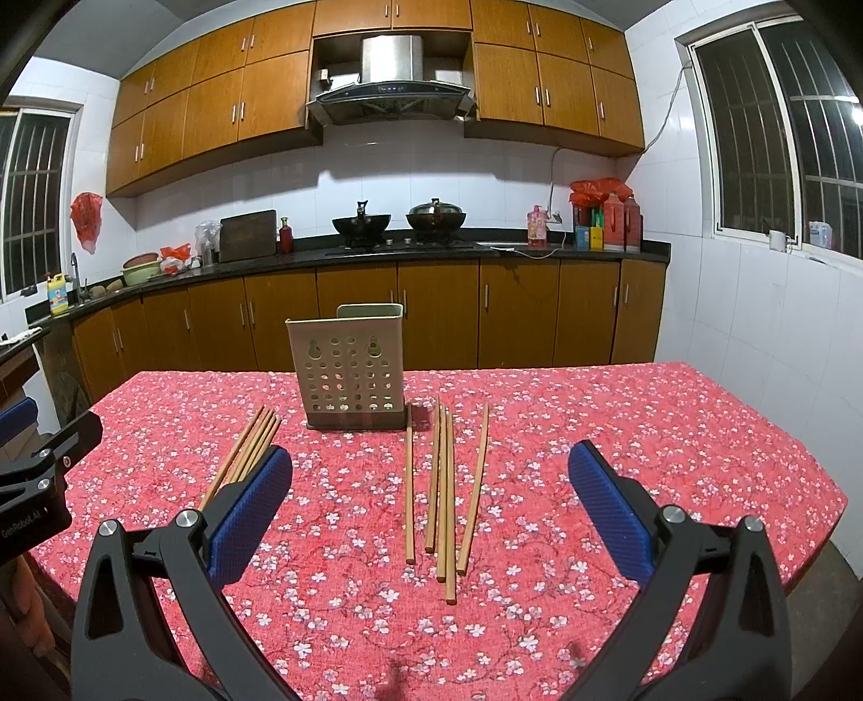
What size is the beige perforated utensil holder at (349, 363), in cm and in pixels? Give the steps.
Physical span ≈ 15.6 cm
Opposite edges: (343, 305), (347, 429)
Span in the image = √((347 − 343)² + (429 − 305)²) = 124 px
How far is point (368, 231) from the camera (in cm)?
158.1
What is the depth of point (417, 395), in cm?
48.3
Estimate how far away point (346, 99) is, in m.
1.286
